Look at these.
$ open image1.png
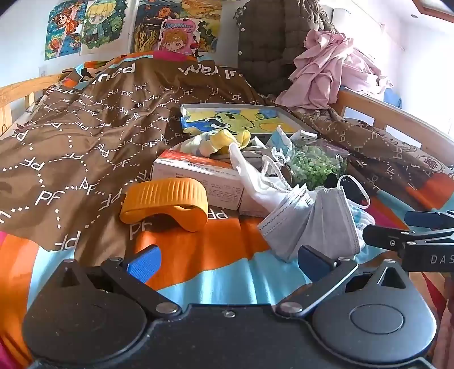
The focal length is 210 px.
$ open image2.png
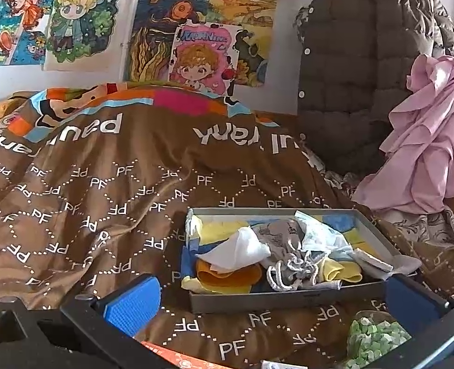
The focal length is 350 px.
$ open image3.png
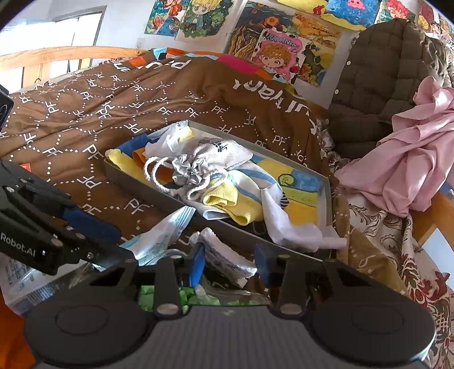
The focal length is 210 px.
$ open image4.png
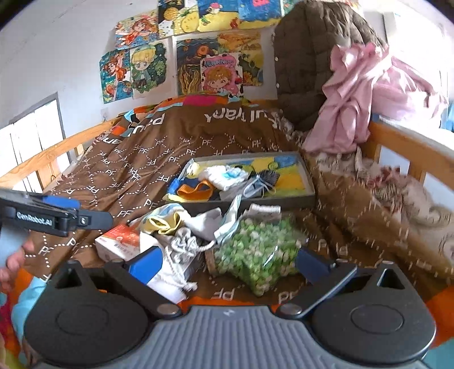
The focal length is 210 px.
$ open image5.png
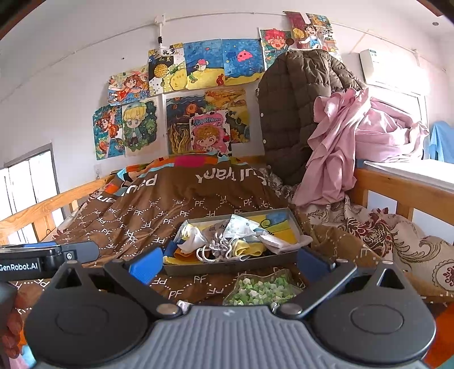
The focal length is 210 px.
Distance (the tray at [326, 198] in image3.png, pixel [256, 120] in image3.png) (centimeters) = 27.1
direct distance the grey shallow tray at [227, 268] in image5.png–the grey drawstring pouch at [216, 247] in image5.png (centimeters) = 5.7
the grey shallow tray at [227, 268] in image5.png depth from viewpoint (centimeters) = 46.8
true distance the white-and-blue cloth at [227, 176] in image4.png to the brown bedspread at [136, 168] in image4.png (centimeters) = 30.9
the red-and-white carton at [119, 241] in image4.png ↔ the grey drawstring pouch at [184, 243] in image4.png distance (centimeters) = 14.0
